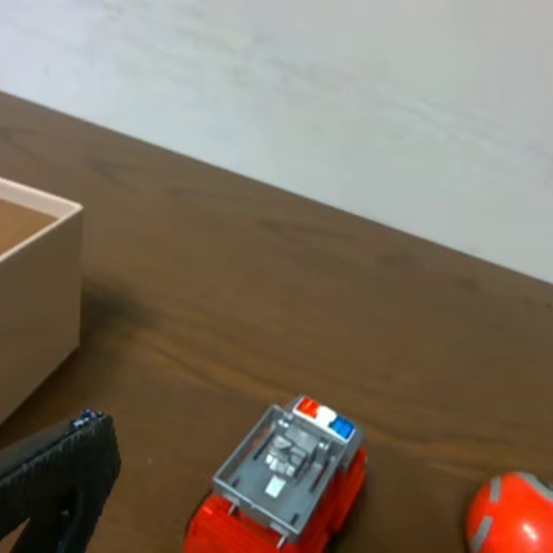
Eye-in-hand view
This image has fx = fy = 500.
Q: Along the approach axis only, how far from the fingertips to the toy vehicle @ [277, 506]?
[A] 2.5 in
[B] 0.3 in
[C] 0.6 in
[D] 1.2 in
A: [A]
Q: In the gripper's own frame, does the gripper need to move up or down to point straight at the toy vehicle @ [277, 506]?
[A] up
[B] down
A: [B]
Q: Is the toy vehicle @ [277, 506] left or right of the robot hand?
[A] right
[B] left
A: [B]
